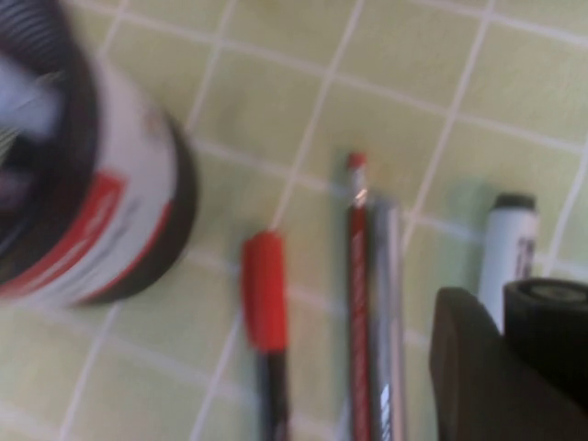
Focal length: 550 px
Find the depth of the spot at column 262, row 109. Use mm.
~214 mm.

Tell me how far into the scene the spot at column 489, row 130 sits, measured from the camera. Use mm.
~202 mm.

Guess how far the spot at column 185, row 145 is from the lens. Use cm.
~20.7 cm.

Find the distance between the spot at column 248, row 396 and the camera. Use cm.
~20.0 cm.

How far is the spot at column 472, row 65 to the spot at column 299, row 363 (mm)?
~126 mm.

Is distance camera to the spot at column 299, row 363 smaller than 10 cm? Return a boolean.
False

